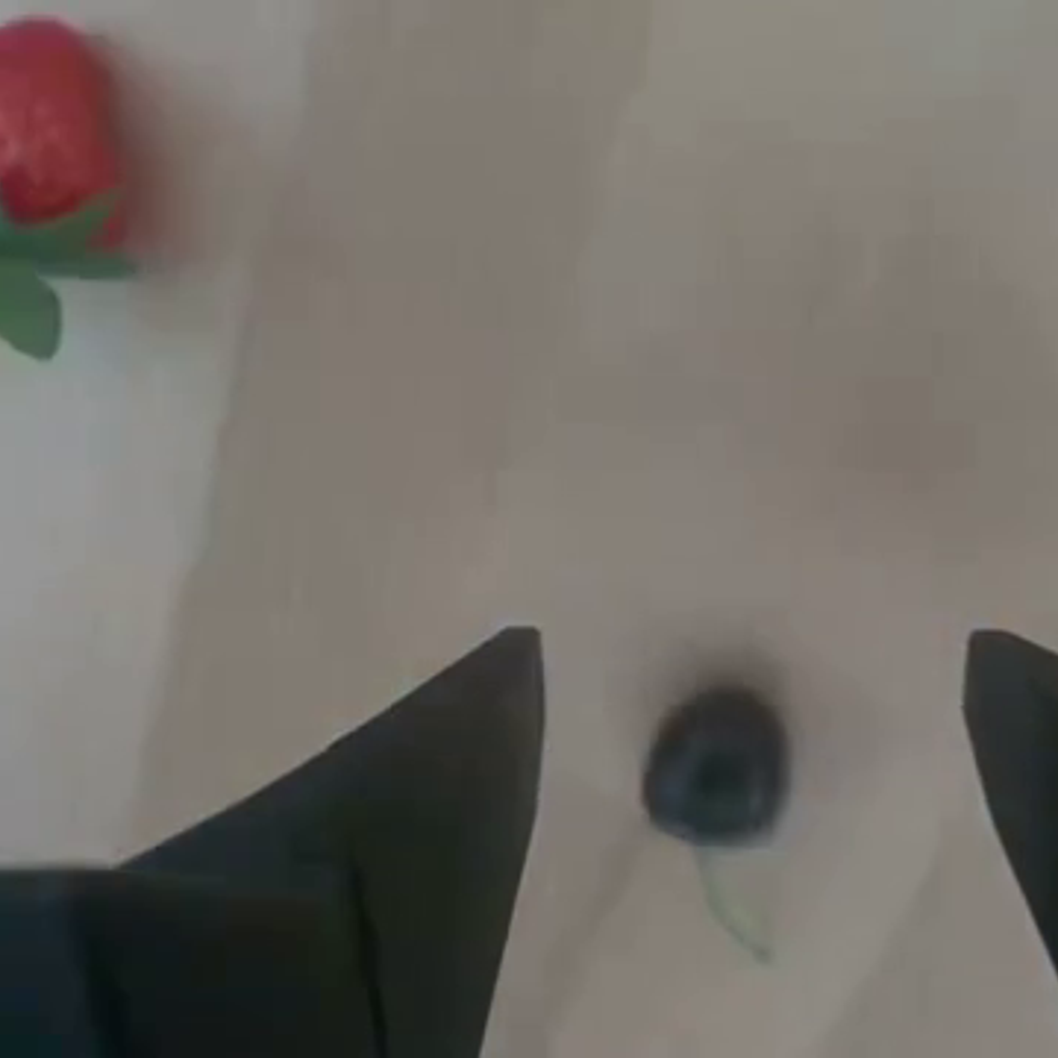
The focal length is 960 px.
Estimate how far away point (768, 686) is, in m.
0.16
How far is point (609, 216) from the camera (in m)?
0.14
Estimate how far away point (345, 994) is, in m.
0.07
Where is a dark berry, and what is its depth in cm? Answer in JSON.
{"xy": [718, 762], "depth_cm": 15.5}
